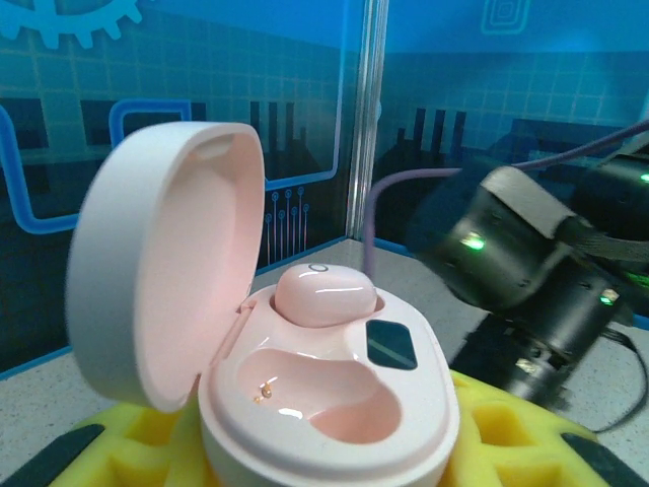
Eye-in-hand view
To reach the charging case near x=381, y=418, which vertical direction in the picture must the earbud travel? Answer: down
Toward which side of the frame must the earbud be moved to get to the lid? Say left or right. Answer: left
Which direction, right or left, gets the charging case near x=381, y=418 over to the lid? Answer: left
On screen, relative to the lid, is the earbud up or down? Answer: down
